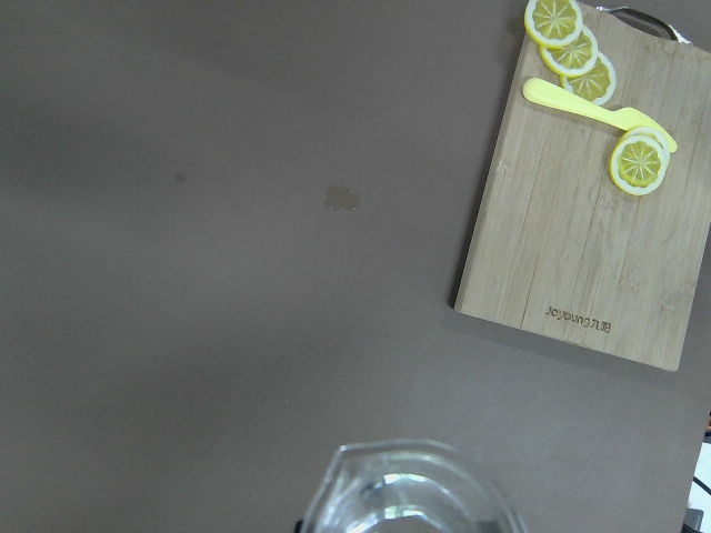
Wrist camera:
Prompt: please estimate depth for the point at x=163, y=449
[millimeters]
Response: 451

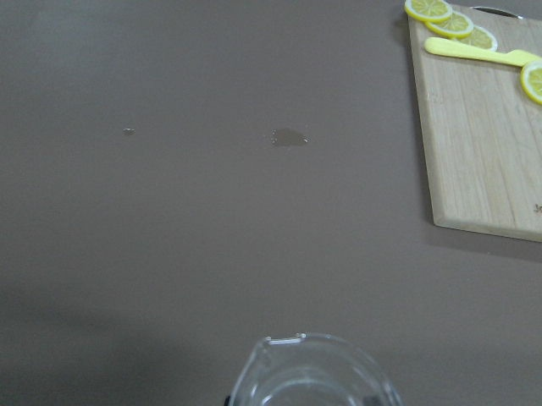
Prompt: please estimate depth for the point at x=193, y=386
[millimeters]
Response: 253

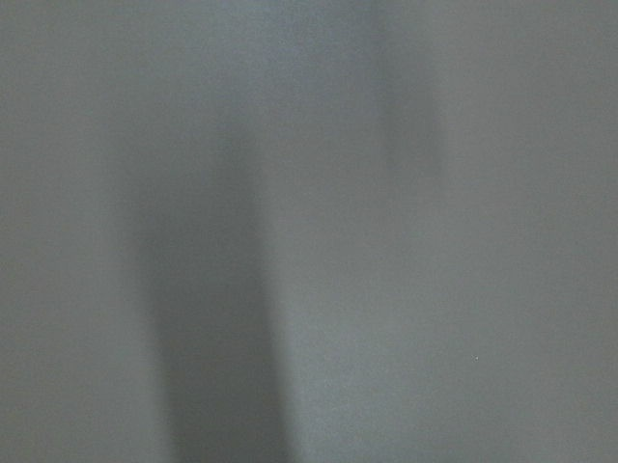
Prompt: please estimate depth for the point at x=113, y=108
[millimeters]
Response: 343

